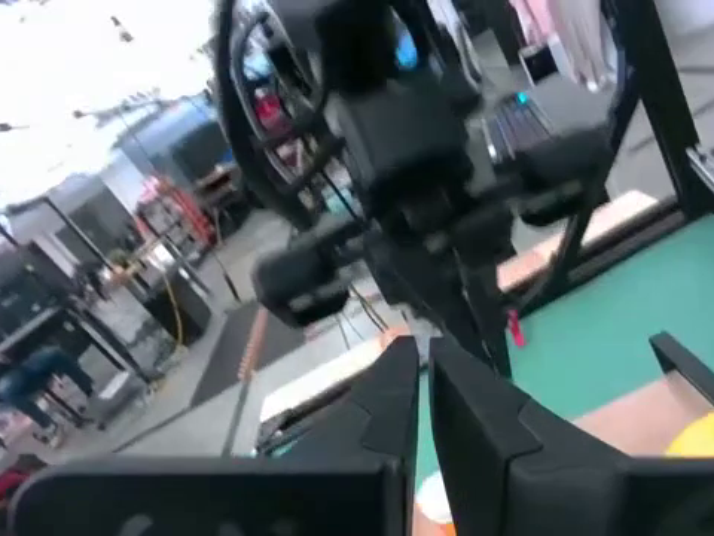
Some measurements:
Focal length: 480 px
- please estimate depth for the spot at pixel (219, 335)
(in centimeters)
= 419.5
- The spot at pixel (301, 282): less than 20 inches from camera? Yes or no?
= Yes
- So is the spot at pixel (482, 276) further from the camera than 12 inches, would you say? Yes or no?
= No
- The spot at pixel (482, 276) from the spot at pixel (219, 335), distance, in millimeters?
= 4191
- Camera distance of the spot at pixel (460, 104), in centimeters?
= 20.3
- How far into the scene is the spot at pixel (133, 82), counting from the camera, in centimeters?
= 463.4
